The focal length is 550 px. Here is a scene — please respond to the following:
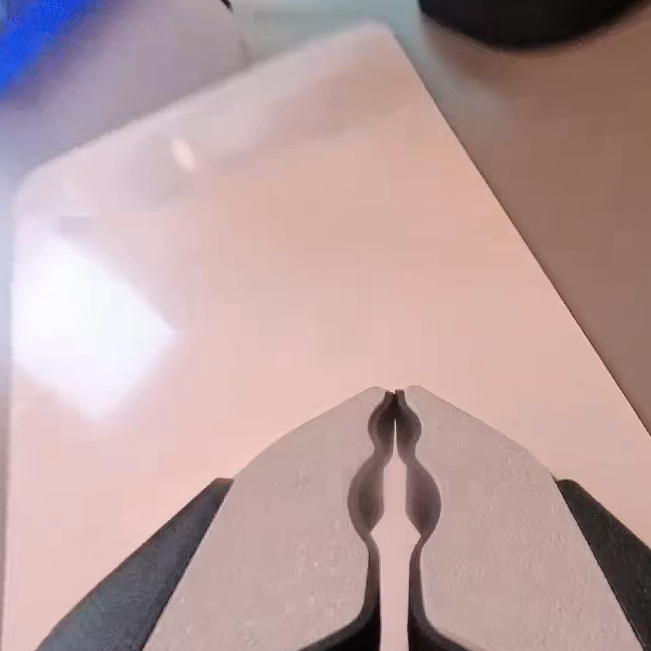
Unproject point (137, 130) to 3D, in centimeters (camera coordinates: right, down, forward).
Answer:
(-10.4, -10.5, 36.2)

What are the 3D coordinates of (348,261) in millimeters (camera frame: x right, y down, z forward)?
(11, -24, 248)

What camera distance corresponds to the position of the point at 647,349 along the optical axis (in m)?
0.18

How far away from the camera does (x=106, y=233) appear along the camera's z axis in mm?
314

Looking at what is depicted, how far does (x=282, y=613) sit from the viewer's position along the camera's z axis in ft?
0.22

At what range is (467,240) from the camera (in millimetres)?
233

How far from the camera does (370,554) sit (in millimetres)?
76

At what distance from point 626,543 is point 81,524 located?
0.20 m

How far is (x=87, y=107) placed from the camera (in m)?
0.40

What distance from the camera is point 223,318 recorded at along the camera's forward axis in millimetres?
252

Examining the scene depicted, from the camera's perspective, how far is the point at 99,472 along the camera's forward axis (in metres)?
0.22

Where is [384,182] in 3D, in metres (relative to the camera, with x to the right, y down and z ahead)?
(0.029, -0.062, 0.269)

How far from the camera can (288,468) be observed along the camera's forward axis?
0.319 ft
